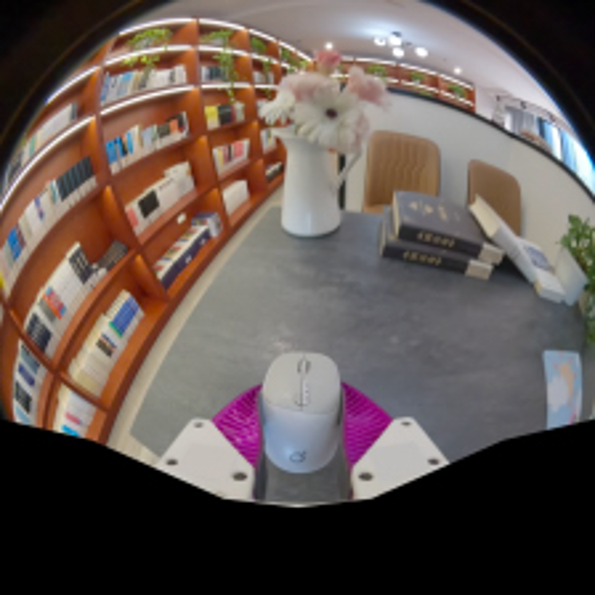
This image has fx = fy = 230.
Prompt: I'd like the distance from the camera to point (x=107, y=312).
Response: 105.0 centimeters.

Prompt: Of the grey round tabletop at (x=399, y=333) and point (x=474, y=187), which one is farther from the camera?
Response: Point (x=474, y=187).

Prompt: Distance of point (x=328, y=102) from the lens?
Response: 25.4 centimeters.

